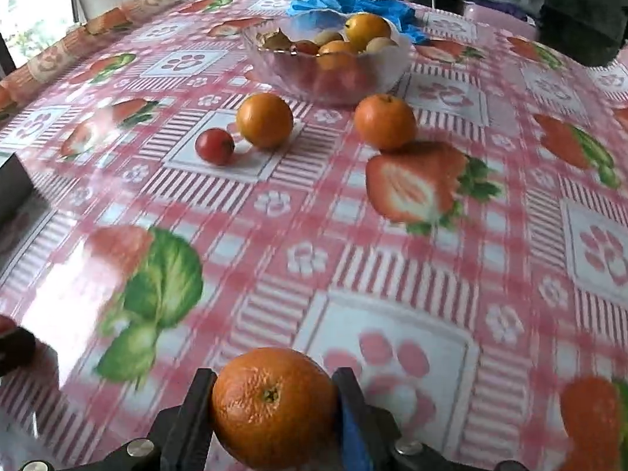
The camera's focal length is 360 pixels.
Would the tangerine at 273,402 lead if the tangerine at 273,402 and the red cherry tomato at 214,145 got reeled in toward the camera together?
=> yes
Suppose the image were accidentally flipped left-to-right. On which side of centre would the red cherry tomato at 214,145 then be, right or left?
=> right
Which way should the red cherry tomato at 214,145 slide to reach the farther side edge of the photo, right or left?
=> right
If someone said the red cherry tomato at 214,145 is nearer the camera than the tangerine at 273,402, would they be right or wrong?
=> wrong
